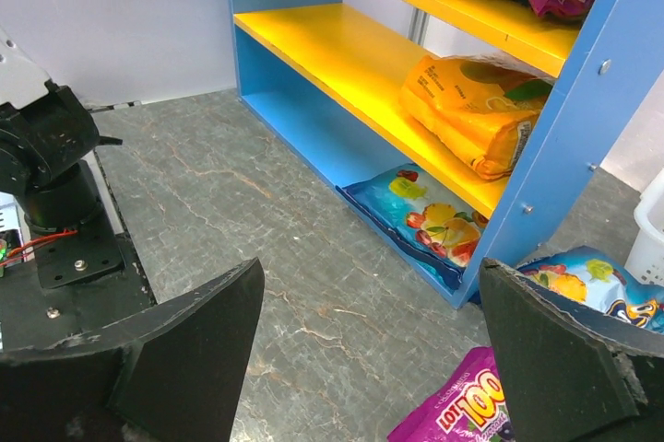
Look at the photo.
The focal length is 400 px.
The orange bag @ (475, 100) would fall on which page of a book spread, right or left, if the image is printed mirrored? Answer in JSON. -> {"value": "left"}
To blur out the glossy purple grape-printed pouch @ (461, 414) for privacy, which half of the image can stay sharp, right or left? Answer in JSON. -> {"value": "left"}
